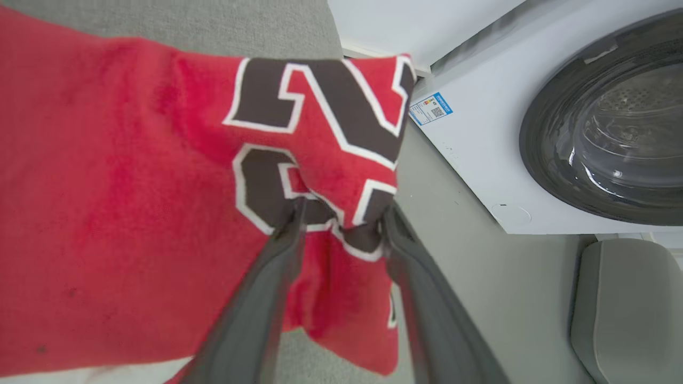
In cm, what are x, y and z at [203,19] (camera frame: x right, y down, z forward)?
(-8.7, -10.8, 16.3)

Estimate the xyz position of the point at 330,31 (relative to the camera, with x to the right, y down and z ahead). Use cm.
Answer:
(-0.8, -14.3, 23.5)

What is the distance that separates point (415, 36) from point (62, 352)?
2.209 ft

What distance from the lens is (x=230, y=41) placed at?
0.558 feet

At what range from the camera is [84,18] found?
0.12 meters

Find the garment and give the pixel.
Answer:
[133,186]

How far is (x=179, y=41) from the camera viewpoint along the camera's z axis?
15.0cm

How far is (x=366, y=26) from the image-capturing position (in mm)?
519

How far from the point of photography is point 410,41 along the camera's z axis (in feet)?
1.91

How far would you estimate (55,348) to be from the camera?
3.83 inches

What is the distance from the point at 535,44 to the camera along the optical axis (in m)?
0.43

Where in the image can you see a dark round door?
(609, 123)

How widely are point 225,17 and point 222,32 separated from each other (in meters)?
0.01

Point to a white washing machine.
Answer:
[481, 160]

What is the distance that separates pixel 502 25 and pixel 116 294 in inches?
27.80

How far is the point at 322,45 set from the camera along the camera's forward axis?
8.73 inches
